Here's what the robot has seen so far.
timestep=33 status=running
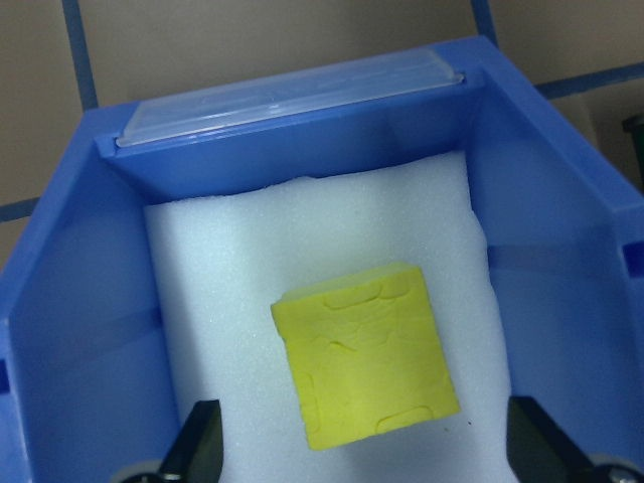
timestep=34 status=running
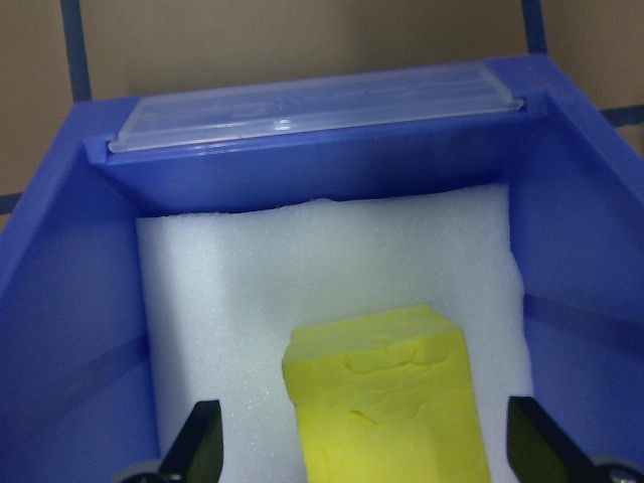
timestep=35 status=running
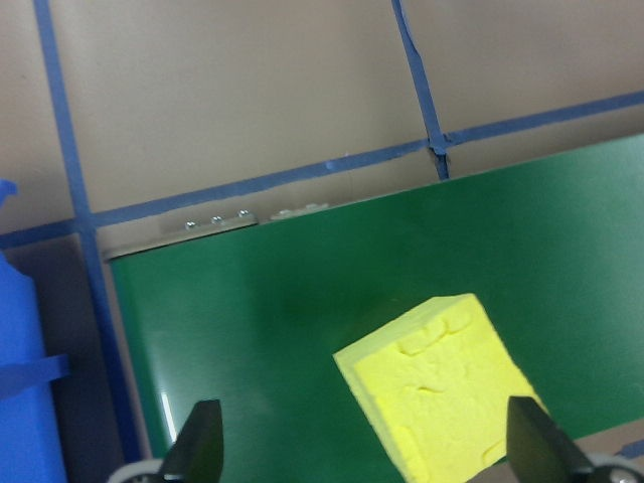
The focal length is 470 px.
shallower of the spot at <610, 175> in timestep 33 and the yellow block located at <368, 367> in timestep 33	spot at <610, 175> in timestep 33
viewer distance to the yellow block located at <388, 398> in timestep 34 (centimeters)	15.3
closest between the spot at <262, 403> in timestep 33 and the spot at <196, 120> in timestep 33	spot at <196, 120> in timestep 33
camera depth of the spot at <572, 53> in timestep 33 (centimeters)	27.0
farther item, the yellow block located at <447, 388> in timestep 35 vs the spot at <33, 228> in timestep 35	spot at <33, 228> in timestep 35
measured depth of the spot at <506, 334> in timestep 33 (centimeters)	23.6
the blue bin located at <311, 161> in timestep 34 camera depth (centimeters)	18.7
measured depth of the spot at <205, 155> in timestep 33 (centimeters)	21.7
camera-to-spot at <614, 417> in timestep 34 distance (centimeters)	15.5
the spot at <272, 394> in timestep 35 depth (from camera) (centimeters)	23.3
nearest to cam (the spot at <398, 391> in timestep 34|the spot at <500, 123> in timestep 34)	spot at <398, 391> in timestep 34
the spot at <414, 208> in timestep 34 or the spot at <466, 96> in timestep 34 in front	spot at <466, 96> in timestep 34
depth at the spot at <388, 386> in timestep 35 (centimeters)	19.2
